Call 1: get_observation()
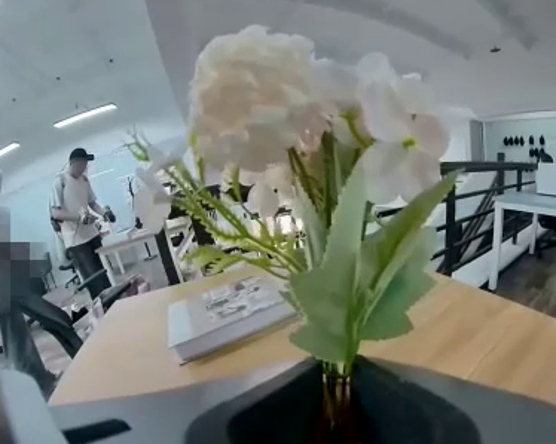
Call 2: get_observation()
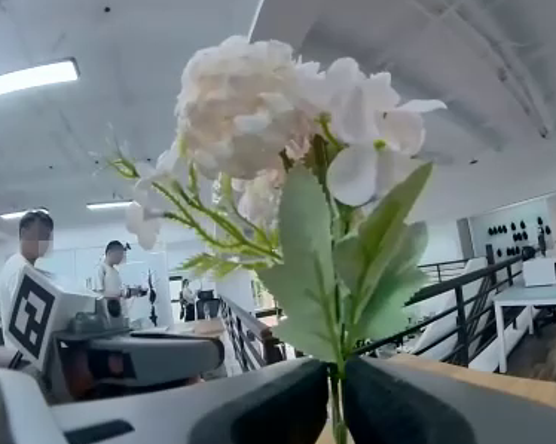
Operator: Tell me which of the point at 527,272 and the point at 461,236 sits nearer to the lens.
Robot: The point at 527,272.
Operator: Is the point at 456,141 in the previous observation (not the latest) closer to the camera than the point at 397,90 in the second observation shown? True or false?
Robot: False.
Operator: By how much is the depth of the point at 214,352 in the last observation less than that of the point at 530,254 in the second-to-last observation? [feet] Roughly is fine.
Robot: 4 ft.
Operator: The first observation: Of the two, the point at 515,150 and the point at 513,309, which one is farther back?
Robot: The point at 515,150.
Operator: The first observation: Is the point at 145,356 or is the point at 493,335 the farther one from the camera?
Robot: The point at 145,356.
